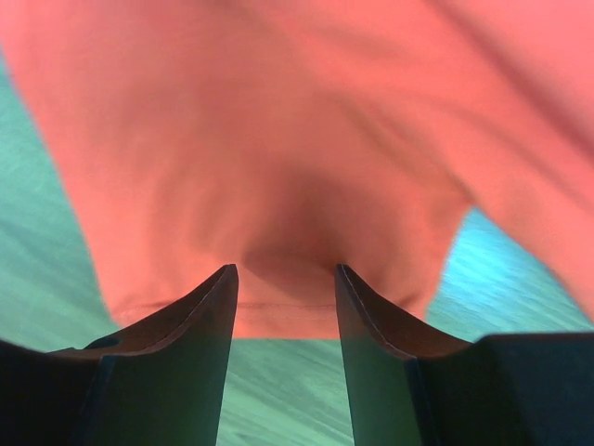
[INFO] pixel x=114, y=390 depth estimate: 0.05 metres
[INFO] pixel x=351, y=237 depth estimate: 0.15 metres
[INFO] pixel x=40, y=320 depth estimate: 0.21 metres
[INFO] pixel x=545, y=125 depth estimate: 0.11 metres
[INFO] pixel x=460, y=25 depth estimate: 0.11 metres
